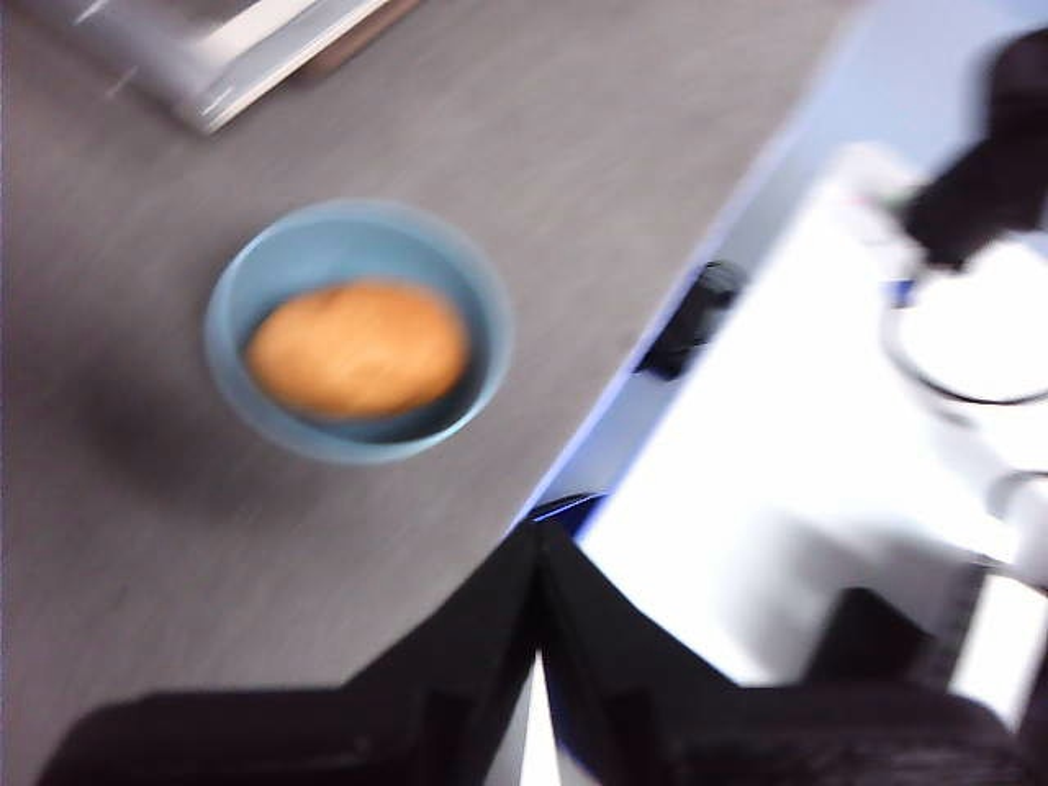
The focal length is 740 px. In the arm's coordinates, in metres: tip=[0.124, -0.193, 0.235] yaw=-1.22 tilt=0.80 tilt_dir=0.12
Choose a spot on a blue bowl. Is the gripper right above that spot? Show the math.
Blue bowl: at (325, 244)
Where the gripper would land: (422, 665)
Offset right in the image: about -0.059 m
Offset up in the image: about 0.177 m
Image right, in the arm's axes = (cos(yaw), sin(yaw)) = (cos(-1.22), sin(-1.22)) = (0.344, -0.939)
Image up, in the arm's axes = (-sin(yaw), cos(yaw)) = (0.939, 0.344)
Move = offset right * image right + offset up * image up = -0.059 * (0.344, -0.939) + 0.177 * (0.939, 0.344) = (0.146, 0.116) m
New position = tip + move = (0.124, -0.193) + (0.146, 0.116) = (0.270, -0.077) m
Length of the move = sqrt(0.146^2 + 0.116^2) = 0.186 m
Lined up (within 0.02 m)? 0.186 >= 0.02, so no
